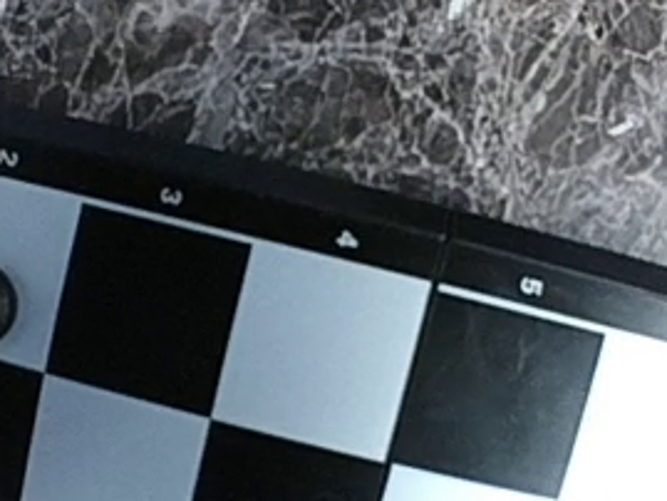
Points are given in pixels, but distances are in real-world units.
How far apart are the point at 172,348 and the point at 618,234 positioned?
0.089 metres

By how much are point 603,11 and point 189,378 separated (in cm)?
10.8

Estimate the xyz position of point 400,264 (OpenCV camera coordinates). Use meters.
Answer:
(0.012, 0.002, 0.147)

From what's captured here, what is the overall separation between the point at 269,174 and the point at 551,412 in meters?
0.066

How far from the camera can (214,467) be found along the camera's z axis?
5.80 inches

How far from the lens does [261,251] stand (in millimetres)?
147

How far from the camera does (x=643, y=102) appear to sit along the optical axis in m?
0.163

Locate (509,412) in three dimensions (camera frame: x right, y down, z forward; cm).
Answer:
(3.1, 2.9, 14.7)

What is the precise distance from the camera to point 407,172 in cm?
16.4

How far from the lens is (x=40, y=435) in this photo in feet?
0.483

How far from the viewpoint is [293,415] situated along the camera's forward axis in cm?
14.7

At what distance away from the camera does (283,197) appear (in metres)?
0.148

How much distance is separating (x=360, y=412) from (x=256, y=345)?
0.85 inches

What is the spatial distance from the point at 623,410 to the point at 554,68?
0.068 metres

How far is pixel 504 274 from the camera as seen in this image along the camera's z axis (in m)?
0.147

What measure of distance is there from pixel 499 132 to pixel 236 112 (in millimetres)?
51

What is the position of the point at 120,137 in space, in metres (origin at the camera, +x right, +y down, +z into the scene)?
(-0.038, -0.020, 0.148)

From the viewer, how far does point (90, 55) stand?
16.4 cm
